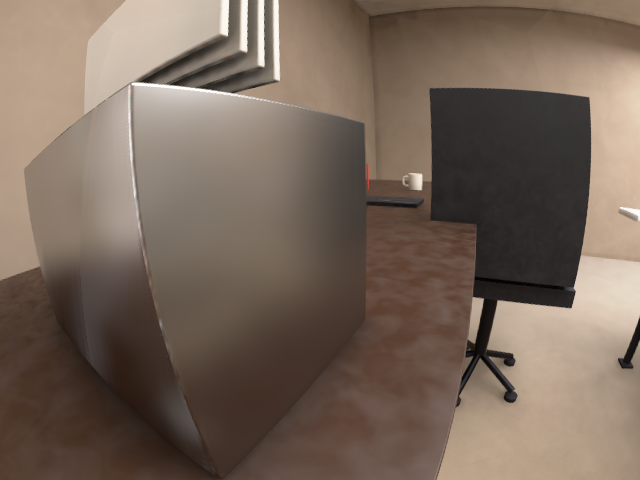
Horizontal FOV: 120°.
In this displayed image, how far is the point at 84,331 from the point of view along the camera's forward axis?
20.9 centimetres

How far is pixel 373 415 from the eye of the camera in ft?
0.669

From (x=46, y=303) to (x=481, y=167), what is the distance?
1.041m

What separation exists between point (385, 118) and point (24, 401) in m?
3.586

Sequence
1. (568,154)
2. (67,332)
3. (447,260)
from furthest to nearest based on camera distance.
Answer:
(568,154)
(447,260)
(67,332)

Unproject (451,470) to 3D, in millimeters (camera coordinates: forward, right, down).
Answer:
(727, 424, 743)

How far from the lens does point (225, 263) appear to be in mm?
145

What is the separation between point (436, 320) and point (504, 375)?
1.184m

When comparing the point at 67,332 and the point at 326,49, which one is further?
the point at 326,49

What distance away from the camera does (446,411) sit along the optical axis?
197 mm

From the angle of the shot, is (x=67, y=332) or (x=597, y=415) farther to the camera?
(x=597, y=415)

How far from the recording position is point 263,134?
0.524ft

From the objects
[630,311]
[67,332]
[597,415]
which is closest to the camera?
[67,332]

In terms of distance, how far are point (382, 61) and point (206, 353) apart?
3682 millimetres

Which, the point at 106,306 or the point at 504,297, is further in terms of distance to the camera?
the point at 504,297

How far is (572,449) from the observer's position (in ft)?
2.098

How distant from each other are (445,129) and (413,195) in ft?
2.182

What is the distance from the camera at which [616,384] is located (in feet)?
2.729

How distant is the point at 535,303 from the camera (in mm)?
774

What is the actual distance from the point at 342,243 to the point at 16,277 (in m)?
0.780

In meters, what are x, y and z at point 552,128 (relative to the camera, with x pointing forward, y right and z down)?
(0.622, 0.628, -0.301)

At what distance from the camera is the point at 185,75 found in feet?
0.716

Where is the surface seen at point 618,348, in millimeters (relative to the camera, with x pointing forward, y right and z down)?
(1050, 1671, 607)
